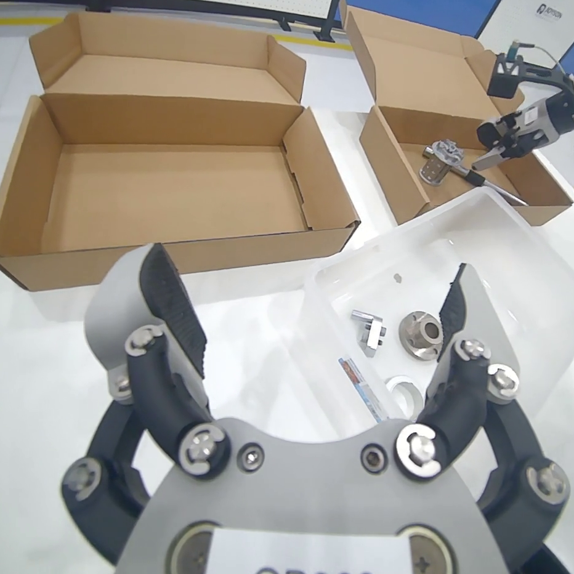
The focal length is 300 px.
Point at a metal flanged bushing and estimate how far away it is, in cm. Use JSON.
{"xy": [420, 335], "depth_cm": 31.7}
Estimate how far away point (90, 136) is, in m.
0.37
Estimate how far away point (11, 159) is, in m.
0.26
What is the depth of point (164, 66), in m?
0.46
